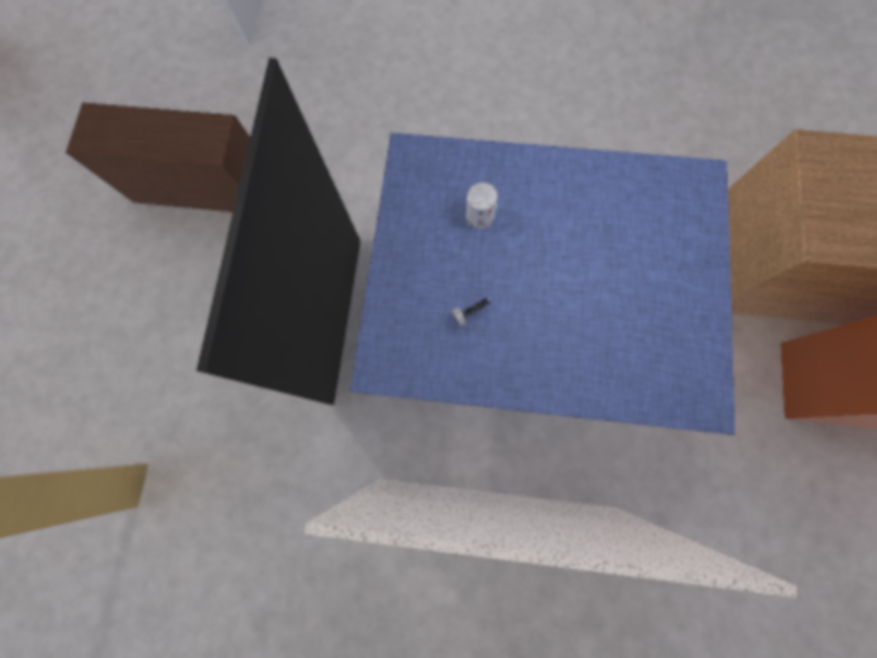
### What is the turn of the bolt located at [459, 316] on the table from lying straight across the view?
Roughly 29°.

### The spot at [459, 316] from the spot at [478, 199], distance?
Roughly 284 millimetres.

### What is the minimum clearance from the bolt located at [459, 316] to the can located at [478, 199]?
Roughly 193 millimetres.

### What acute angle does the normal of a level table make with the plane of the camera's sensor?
Roughly 77°.

